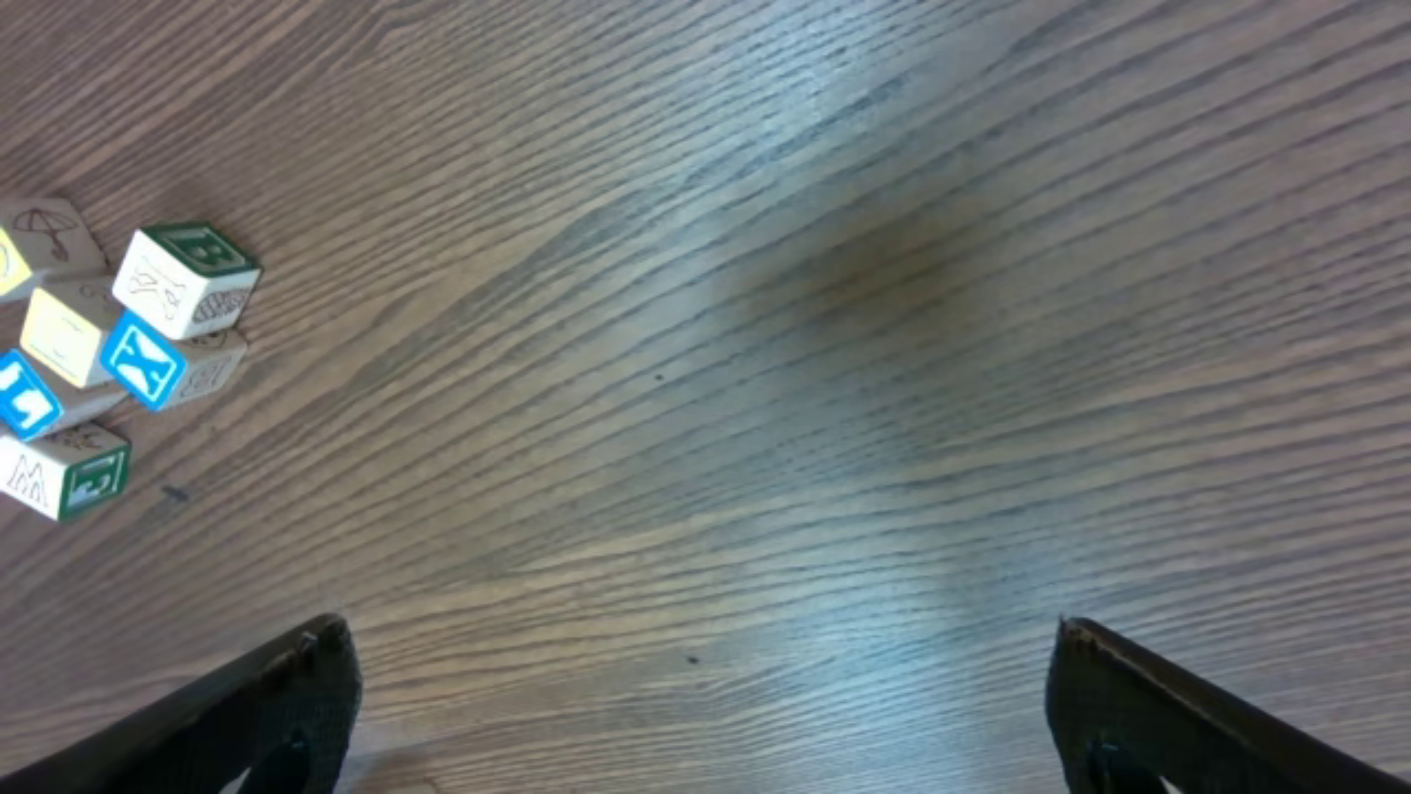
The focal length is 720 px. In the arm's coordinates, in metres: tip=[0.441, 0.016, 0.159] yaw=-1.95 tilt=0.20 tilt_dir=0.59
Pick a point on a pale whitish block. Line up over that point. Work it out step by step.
Pale whitish block: at (76, 312)
Going straight down, the gripper lands at: (781, 350)
Gap right in the image ≈ -0.263 m
Gap up in the image ≈ 0.009 m
Image right, in the arm's axes = (cos(yaw), sin(yaw)) = (cos(-1.95), sin(-1.95)) = (-0.370, -0.929)
Image up, in the arm's axes = (-sin(yaw), cos(yaw)) = (0.929, -0.370)
Move = gap right * image right + gap up * image up = -0.263 * (-0.370, -0.929) + 0.009 * (0.929, -0.370) = (0.106, 0.241) m
New position = tip + move = (0.441, 0.016) + (0.106, 0.241) = (0.547, 0.257) m
Length of the move = sqrt(0.106^2 + 0.241^2) = 0.263 m
Lined up before the move (within 0.02 m)? 0.263 >= 0.02, so no
